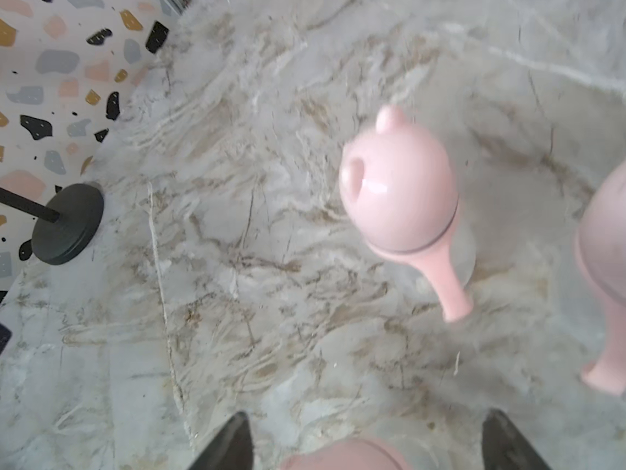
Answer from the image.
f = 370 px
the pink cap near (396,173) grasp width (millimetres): 71
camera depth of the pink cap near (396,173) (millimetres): 185
